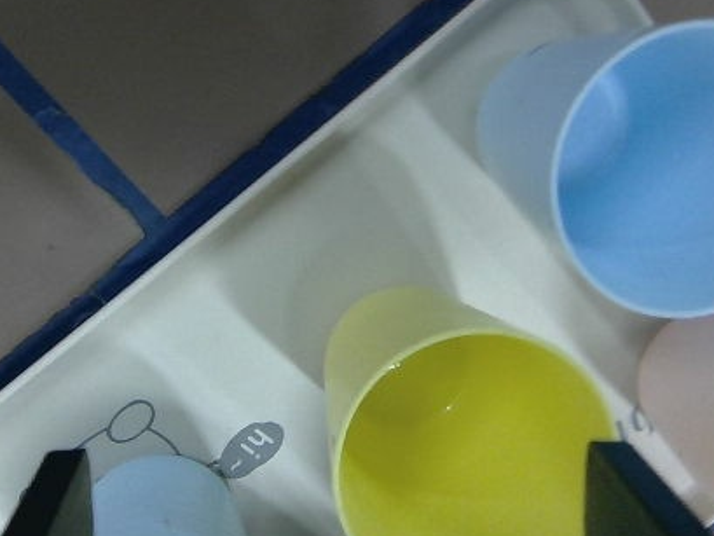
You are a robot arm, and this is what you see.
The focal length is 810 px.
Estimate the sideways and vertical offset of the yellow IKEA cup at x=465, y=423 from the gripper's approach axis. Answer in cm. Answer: Right by 5.3 centimetres; down by 4.0 centimetres
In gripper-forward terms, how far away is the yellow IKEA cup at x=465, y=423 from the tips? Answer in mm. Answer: Approximately 111 millimetres
